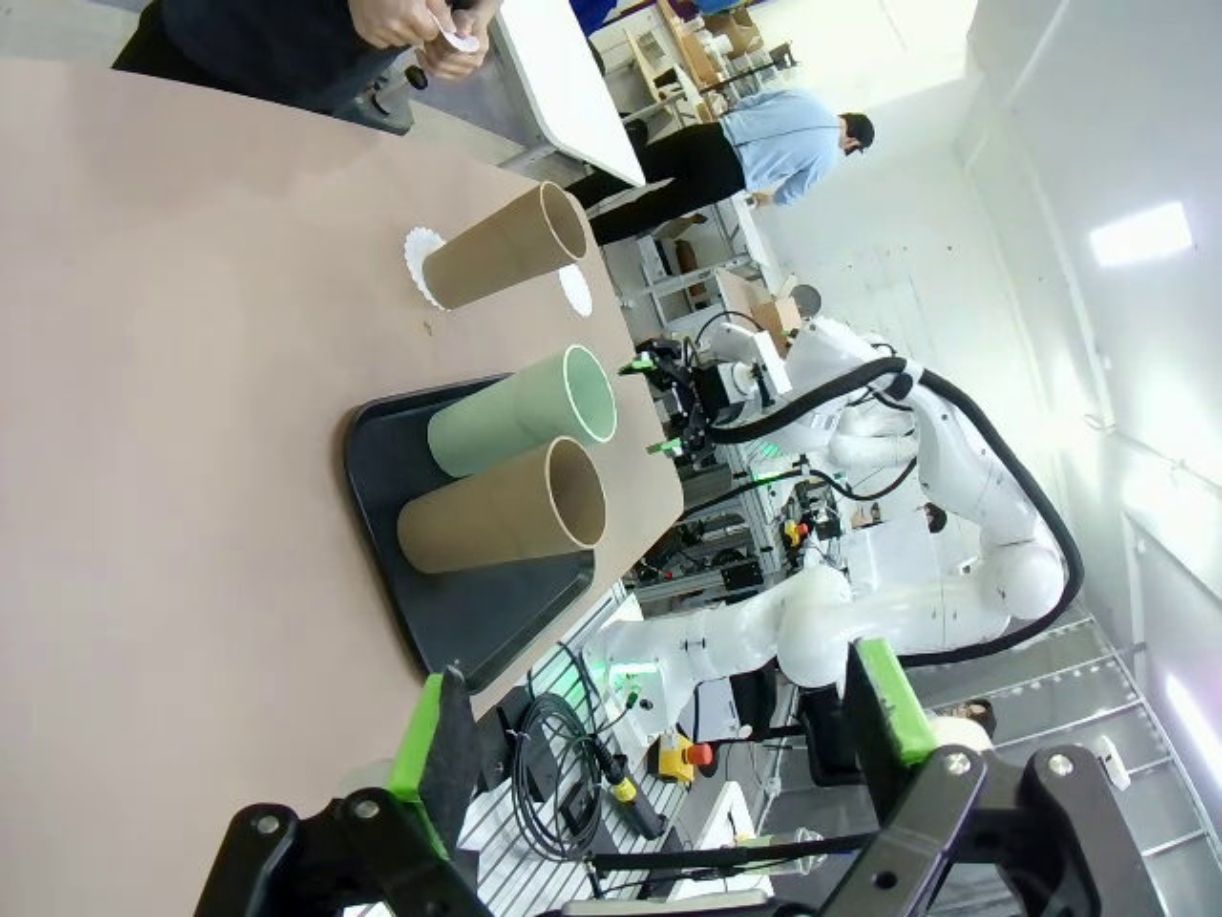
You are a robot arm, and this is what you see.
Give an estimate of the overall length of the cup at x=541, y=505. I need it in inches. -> Maybe 6.8 inches.
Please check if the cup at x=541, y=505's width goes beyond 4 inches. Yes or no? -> no
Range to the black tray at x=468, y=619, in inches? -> I'd say 24.0 inches.
